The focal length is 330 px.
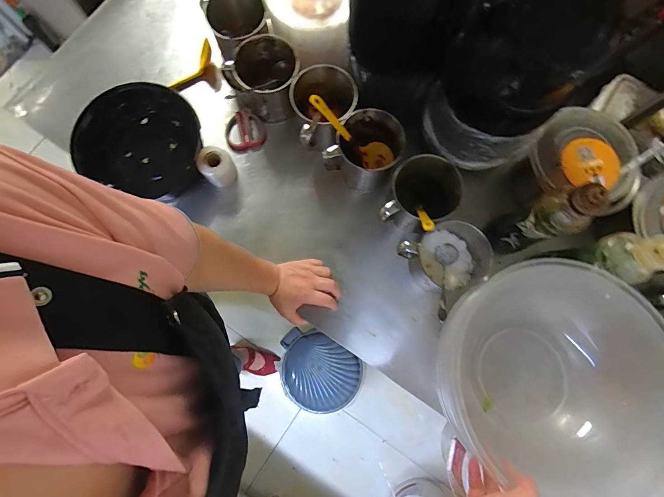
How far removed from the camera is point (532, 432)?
47.9 centimetres

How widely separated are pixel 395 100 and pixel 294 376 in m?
0.844

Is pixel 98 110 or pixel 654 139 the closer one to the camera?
pixel 98 110

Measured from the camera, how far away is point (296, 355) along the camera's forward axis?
3.495 ft

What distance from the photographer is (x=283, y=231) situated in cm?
61.8

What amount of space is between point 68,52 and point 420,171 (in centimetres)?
79.9

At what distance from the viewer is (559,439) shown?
46.1 centimetres

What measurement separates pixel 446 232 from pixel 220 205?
0.421 m

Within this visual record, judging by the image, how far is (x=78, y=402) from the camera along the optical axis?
0.166 metres

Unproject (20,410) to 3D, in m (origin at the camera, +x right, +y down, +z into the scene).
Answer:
(-0.137, 0.071, 0.146)

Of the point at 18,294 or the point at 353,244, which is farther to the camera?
the point at 353,244

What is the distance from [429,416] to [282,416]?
1.946 feet

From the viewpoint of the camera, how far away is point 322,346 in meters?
1.046

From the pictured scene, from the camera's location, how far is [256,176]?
2.120 ft

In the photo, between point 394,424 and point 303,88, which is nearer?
point 303,88

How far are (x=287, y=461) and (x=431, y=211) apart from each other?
3.963ft

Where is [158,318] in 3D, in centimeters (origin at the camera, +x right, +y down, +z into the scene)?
(-12.5, 5.0, 23.9)

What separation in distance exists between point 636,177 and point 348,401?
2.945ft

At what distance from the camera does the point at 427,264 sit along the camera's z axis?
579mm

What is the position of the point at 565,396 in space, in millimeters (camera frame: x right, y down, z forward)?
(341, 217, 485)

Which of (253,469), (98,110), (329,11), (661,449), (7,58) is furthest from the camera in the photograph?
(7,58)

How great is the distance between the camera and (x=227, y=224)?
0.633 metres

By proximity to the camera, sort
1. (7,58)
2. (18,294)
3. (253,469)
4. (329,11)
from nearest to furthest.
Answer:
(18,294)
(329,11)
(253,469)
(7,58)
